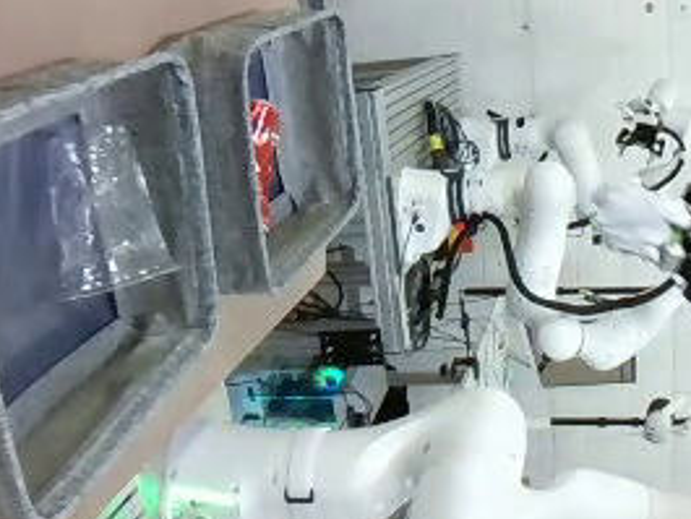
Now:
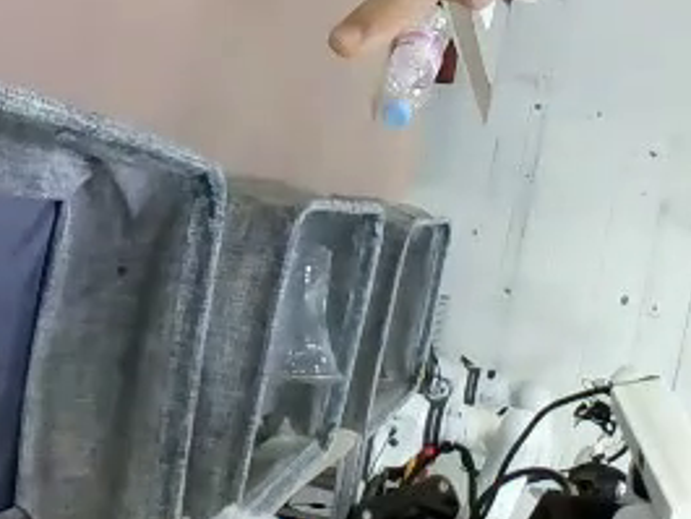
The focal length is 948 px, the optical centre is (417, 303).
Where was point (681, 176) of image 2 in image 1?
out of view
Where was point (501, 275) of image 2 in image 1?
[515, 11]
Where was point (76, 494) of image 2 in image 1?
out of view
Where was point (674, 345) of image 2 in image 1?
out of view
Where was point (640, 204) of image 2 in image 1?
out of view
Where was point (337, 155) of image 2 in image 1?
out of view
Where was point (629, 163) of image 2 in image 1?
out of view
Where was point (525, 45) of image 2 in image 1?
out of view
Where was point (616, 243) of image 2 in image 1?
out of view
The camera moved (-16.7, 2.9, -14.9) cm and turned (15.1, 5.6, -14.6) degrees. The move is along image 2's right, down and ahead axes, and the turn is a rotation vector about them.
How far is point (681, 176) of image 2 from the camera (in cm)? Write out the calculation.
Same point in image 1: out of view, so can't triangulate
Estimated depth ≈ 379.2 cm
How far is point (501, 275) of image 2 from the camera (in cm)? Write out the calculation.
Same point in image 1: (515, 11)
Lens distortion: too large to triangulate
Estimated depth ≈ 389.5 cm
